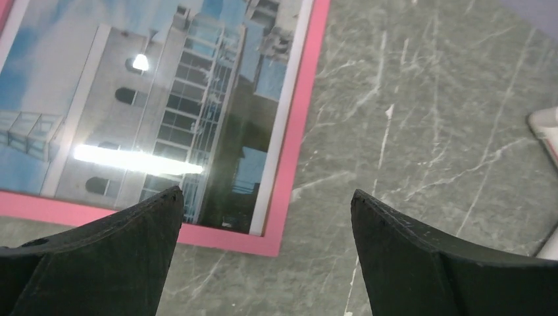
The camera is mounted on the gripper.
Teleop check — nudging the hand 9 centimeters forward, would it still be short of the pink strip at column 39, row 209? True or false?
false
On which side, left or right, of the fingers is the pink strip at column 39, row 209?
left
